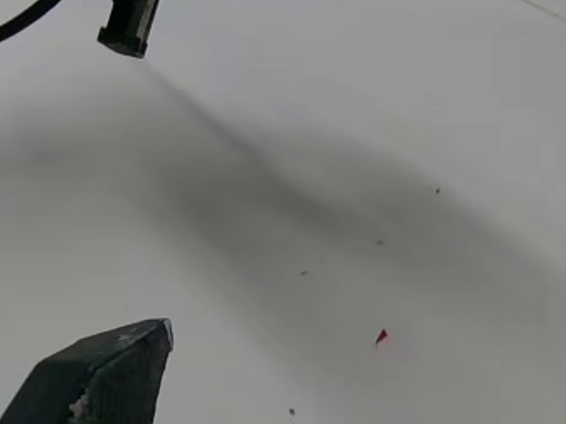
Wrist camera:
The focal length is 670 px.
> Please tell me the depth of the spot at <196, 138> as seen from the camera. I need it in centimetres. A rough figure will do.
33
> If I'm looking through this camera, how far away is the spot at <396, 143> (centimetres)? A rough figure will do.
31
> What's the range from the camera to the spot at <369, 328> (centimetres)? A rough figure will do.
23
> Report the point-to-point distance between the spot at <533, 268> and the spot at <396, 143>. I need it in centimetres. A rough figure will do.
10
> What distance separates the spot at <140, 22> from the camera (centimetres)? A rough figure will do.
24
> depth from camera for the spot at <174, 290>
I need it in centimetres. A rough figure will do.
26
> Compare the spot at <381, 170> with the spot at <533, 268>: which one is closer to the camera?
spot at <533, 268>
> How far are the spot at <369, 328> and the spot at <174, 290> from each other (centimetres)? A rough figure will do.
8
